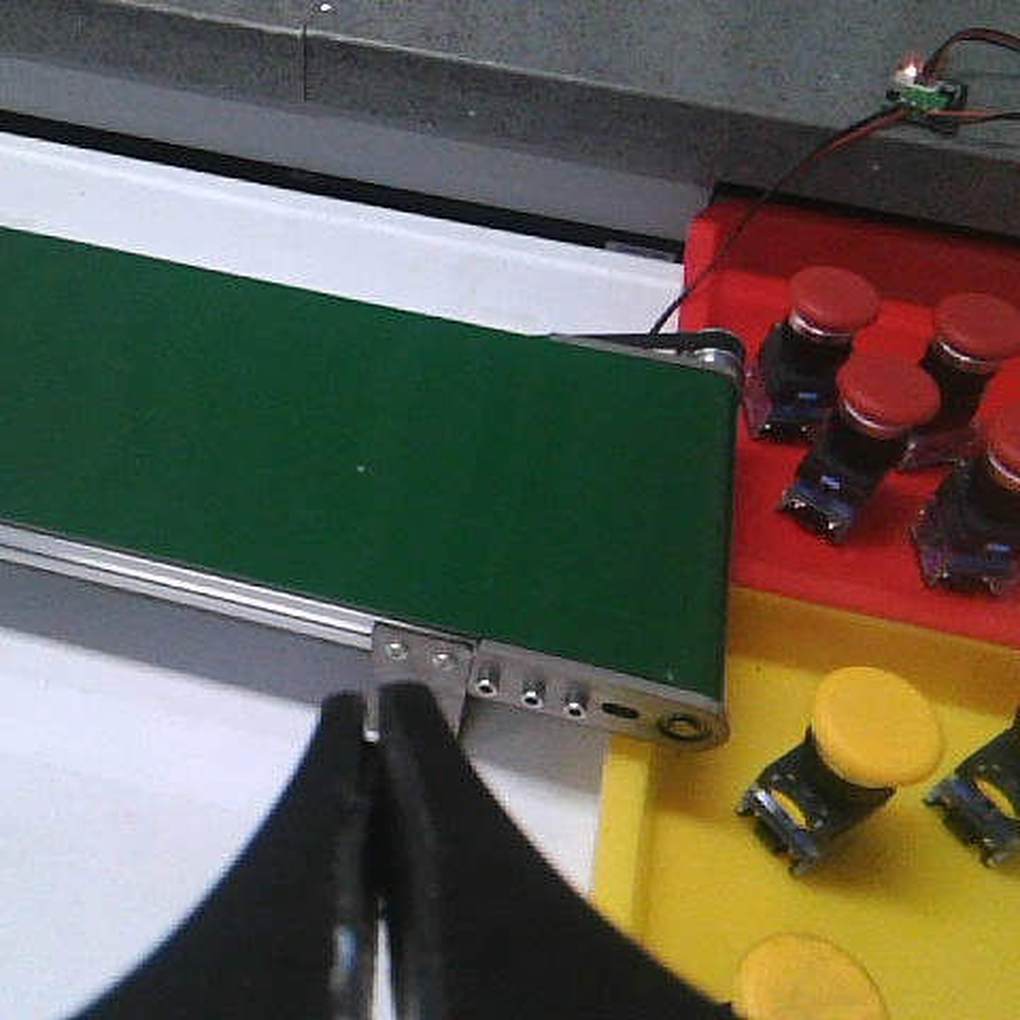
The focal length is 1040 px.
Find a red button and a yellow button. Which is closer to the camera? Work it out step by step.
Red button: at (834, 298), depth ≈ 43.5 cm
Yellow button: at (876, 732), depth ≈ 30.7 cm
Depths: 30.7 < 43.5
Answer: yellow button
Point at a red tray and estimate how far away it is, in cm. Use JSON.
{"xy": [868, 574], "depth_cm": 43.8}
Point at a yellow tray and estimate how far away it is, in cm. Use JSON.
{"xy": [953, 933], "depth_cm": 34.5}
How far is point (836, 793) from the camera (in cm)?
32.4
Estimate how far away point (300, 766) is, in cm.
9.5
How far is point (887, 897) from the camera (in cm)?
35.2
